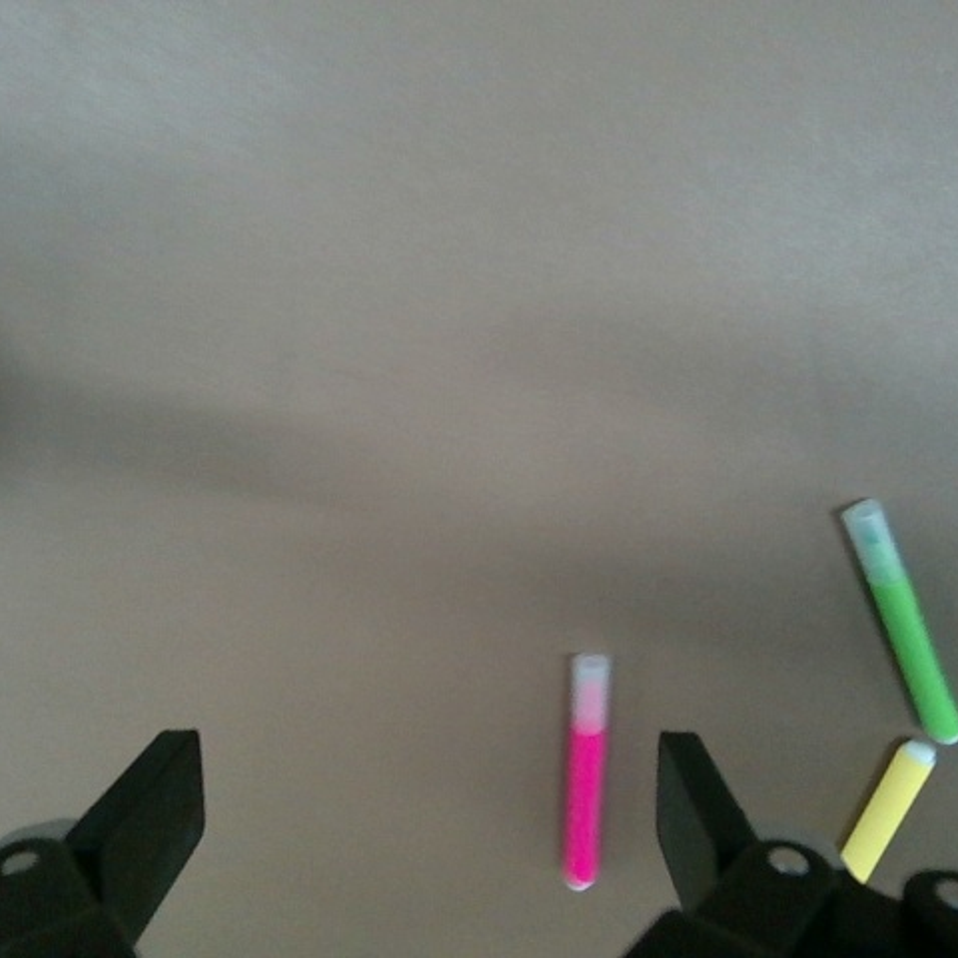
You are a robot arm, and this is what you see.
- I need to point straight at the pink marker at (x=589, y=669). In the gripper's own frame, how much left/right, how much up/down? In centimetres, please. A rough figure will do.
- Shift 6 centimetres to the right and 4 centimetres down.
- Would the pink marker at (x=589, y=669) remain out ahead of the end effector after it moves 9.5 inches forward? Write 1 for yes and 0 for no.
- 0
